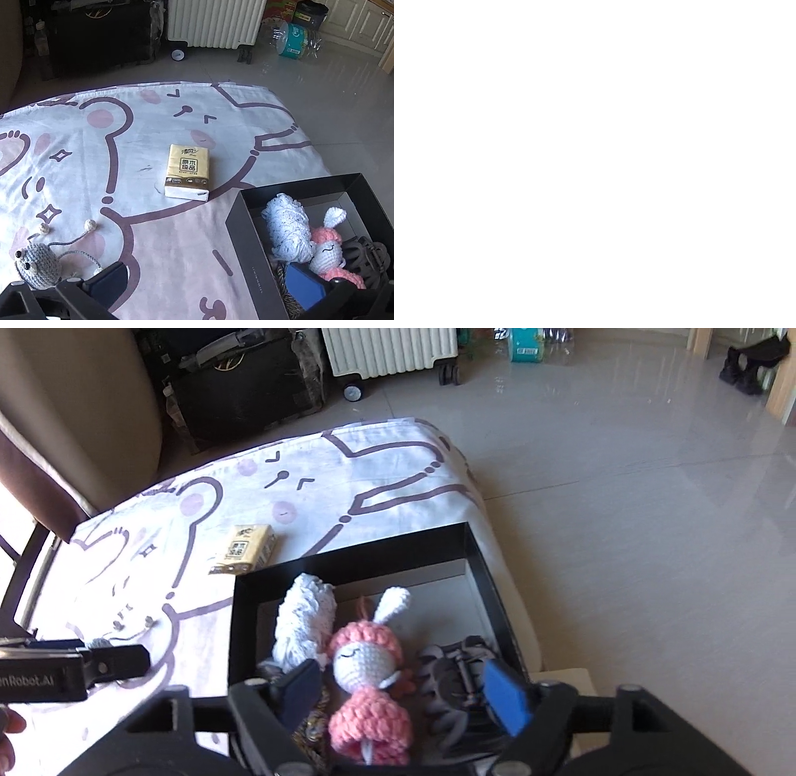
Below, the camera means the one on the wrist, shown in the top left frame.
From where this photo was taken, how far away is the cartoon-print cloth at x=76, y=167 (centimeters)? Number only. 33.9
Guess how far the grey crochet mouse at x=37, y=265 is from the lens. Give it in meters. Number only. 0.201
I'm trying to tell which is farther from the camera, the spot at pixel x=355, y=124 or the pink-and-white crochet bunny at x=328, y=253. spot at pixel x=355, y=124
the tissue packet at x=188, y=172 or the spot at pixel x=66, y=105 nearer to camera tissue packet at x=188, y=172
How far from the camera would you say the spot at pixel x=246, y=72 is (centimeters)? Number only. 94.0
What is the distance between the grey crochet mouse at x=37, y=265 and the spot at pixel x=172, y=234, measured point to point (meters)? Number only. 0.157
